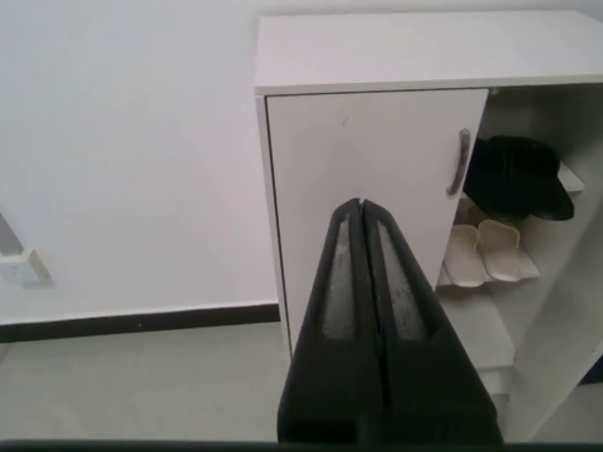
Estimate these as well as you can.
Q1. Range to point (x=434, y=260)? Give it in cm. No need to be exact.
A1. About 57 cm.

Q2. camera to point (x=235, y=138) distance pls
Give it in cm. No need to be exact.
A2. About 71 cm.

Q3. What's the distance from my viewpoint to point (x=225, y=77)? Give it in cm. No need to be exact.
A3. About 65 cm.

Q4. Is it the case that point (x=148, y=80) lies farther from the camera than point (x=233, y=290)?
A4. No.

Q5. What's the camera depth reading for point (x=567, y=421)? Give it in cm. No need to be exact.
A5. About 85 cm.

Q6. Compute the depth of point (x=171, y=357) in camera coordinates. Give it in cm. No need to be exact.
A6. About 98 cm.

